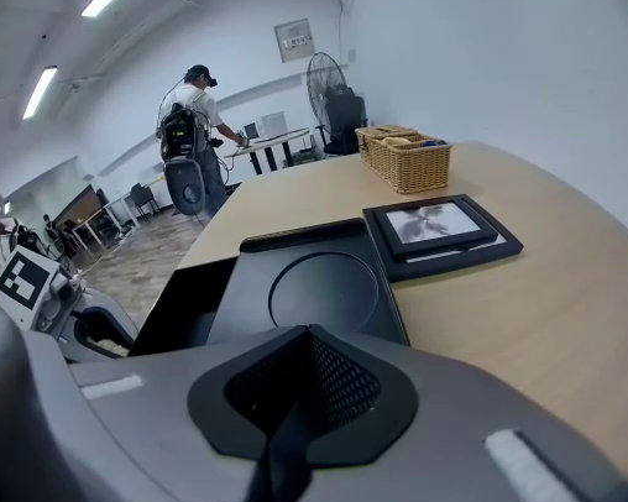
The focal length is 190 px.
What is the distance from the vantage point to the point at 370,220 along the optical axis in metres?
0.288

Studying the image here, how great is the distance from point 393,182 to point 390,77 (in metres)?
1.516

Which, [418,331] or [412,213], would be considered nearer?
[418,331]

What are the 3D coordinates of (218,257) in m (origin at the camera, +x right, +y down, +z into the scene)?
(-0.179, 0.015, 0.327)

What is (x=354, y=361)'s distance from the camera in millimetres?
67

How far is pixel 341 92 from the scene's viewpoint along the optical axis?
1.377m

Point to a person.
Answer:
(193, 125)

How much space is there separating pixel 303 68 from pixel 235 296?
2959 millimetres

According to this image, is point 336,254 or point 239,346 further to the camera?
point 336,254

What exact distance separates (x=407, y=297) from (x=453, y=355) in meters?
0.073

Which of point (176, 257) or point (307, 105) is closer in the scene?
point (176, 257)

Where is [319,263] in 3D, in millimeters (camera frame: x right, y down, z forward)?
(5, 11, 163)

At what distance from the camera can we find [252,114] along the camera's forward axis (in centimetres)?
221.3

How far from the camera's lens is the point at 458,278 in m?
0.187

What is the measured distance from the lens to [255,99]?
207.8 centimetres

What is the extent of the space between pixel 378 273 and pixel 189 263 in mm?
355

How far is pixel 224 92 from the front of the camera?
194.7cm

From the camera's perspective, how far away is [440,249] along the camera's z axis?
0.207 meters
